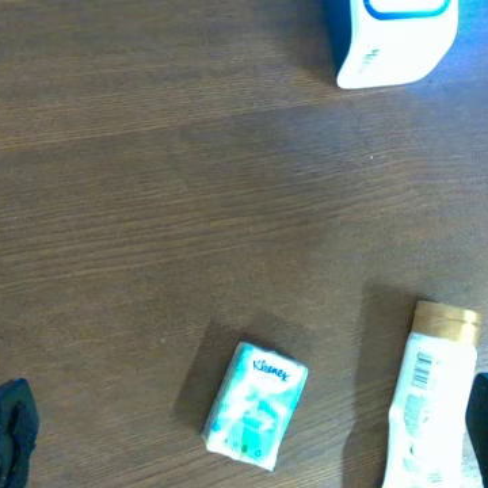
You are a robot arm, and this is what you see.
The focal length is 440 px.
Q: The white cylindrical bottle at pixel (x=438, y=365) left of the gripper? (yes/no)
A: No
Q: Would the white cylindrical bottle at pixel (x=438, y=365) remain out ahead of the end effector after it moves 100 millimeters forward? (yes/no)
A: Yes
